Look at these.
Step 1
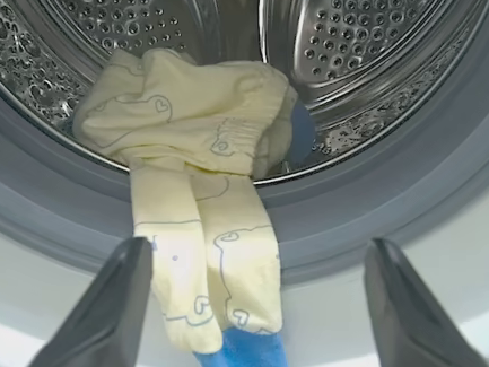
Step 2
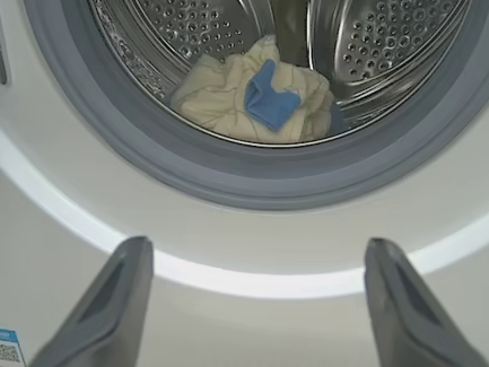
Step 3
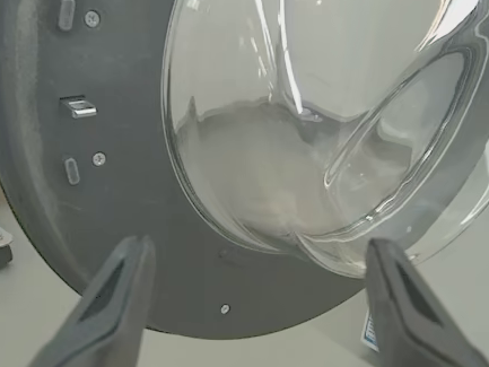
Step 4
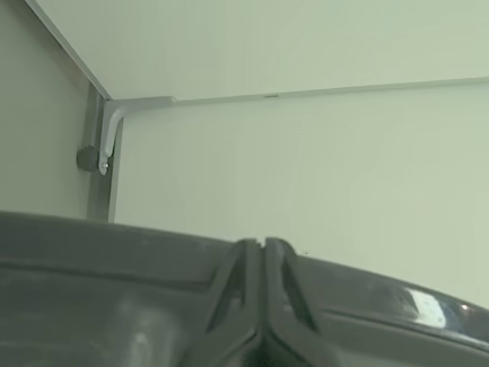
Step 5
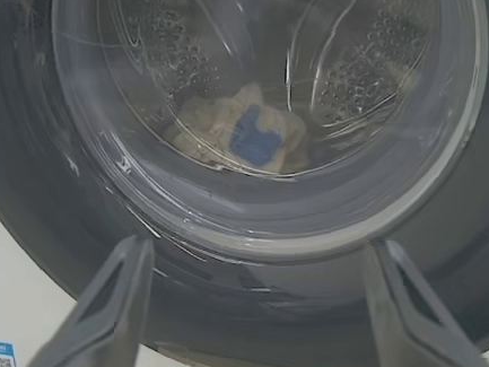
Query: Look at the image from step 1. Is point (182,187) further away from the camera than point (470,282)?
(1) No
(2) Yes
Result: (2) Yes
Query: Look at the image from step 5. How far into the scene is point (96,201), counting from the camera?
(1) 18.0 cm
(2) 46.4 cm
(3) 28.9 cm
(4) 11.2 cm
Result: (2) 46.4 cm
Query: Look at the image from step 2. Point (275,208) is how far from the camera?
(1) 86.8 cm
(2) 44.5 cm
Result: (2) 44.5 cm
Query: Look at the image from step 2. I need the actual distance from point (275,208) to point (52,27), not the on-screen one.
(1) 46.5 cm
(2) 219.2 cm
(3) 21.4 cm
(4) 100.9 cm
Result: (3) 21.4 cm
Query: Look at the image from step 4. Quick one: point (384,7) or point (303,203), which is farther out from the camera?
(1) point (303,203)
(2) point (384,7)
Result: (1) point (303,203)
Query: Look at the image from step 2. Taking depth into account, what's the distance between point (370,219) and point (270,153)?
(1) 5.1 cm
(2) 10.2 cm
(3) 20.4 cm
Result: (2) 10.2 cm
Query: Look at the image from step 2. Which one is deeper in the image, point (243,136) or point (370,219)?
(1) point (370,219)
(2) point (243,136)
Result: (2) point (243,136)
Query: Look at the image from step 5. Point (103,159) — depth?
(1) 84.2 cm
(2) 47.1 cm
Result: (2) 47.1 cm
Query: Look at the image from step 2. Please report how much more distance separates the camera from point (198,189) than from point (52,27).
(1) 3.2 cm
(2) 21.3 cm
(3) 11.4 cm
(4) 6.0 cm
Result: (4) 6.0 cm
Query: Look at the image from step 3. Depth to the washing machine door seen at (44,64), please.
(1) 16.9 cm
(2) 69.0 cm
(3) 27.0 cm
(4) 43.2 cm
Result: (3) 27.0 cm
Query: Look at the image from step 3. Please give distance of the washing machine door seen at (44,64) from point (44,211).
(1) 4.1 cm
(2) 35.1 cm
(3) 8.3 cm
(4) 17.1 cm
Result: (3) 8.3 cm
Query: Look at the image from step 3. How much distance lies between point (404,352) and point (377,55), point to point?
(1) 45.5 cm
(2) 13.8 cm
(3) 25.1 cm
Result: (3) 25.1 cm
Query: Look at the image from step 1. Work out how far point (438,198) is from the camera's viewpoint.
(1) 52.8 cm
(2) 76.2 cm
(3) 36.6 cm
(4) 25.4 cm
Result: (4) 25.4 cm
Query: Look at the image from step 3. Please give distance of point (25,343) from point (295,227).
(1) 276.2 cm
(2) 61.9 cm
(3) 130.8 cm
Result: (2) 61.9 cm
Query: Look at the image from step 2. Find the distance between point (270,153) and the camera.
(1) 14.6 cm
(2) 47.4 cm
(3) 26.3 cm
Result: (2) 47.4 cm
